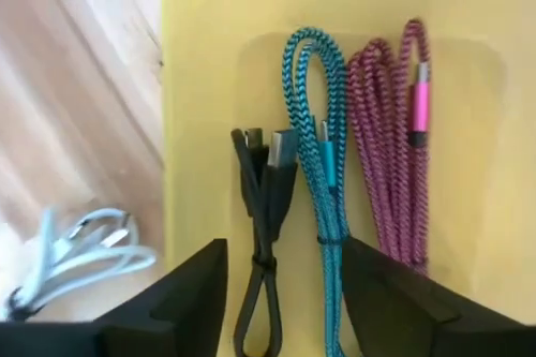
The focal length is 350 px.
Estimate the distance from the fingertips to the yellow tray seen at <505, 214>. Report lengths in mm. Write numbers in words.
one hundred millimetres
